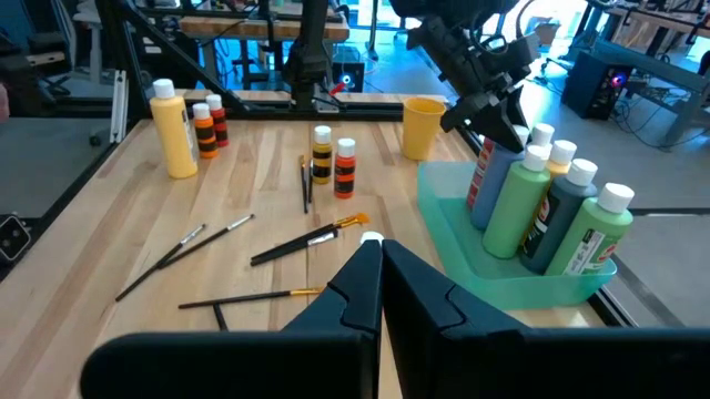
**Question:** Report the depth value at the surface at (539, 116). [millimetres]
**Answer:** The surface at (539, 116) sits about 3037 millimetres away.

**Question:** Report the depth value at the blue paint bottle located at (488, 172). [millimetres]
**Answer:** The blue paint bottle located at (488, 172) sits about 510 millimetres away.

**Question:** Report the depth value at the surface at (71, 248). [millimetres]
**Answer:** The surface at (71, 248) sits about 467 millimetres away.

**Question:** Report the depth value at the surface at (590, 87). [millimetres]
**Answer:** The surface at (590, 87) sits about 2968 millimetres away.

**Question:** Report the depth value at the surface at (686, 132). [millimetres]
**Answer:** The surface at (686, 132) sits about 2794 millimetres away.

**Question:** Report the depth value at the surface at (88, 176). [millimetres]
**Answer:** The surface at (88, 176) sits about 596 millimetres away.

